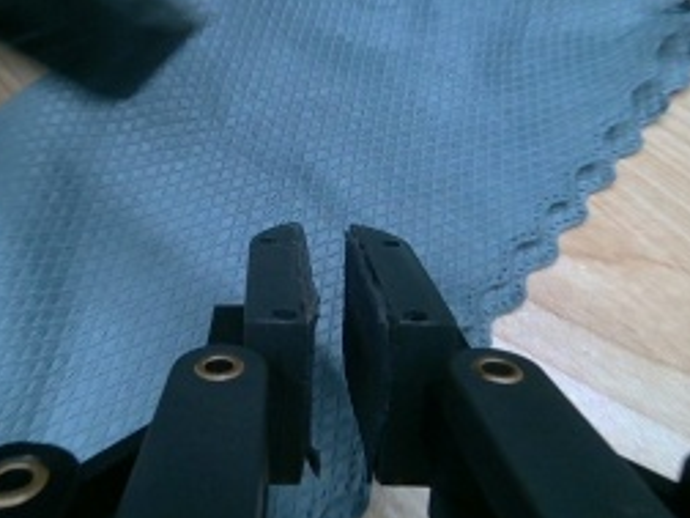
Input: camera to the spot at x=138, y=226 distance pls
Tell me briefly.
Output: Close to 128 mm.
Input: which is deeper the spot at x=409, y=37 or the spot at x=124, y=478
Tell me briefly.
Output: The farther one is the spot at x=409, y=37.
Input: Who is nearer to the camera, the spot at x=685, y=242 or the spot at x=286, y=20? Tell me briefly.
Output: The spot at x=685, y=242 is nearer.
